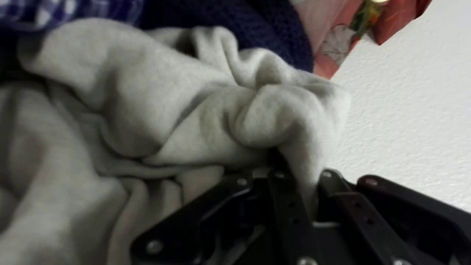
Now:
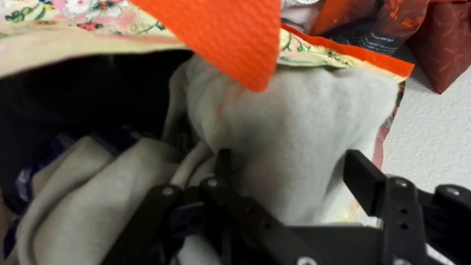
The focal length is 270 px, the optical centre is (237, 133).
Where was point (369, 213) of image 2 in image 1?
on the gripper
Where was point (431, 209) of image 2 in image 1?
on the gripper
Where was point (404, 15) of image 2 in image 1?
out of view
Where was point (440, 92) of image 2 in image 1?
[380, 44]
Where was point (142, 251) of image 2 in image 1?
on the gripper
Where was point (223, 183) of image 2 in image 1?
on the gripper
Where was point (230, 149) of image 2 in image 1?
moved
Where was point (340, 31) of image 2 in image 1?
out of view
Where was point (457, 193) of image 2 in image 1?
on the gripper
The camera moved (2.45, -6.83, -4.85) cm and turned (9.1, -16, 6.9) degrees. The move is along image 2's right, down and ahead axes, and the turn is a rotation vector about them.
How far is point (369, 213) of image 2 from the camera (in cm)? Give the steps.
In image 1: it moves with the camera, so can't triangulate
Estimated depth ≈ 13.4 cm
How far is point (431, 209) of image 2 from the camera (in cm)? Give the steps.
In image 1: it moves with the camera, so can't triangulate
Estimated depth ≈ 11.2 cm
